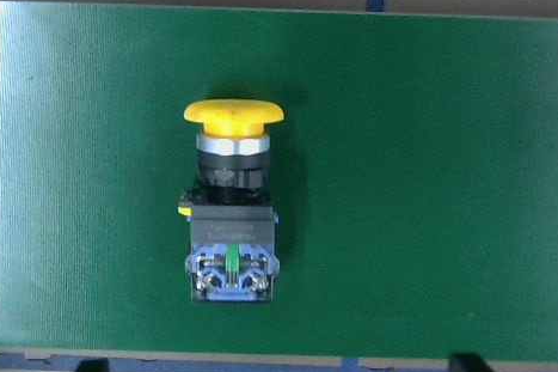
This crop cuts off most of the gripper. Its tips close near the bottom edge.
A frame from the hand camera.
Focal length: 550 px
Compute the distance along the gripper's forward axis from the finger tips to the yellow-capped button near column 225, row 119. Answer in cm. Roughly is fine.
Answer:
6
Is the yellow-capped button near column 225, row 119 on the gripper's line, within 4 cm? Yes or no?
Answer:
No.
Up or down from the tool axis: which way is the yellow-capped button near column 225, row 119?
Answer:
up
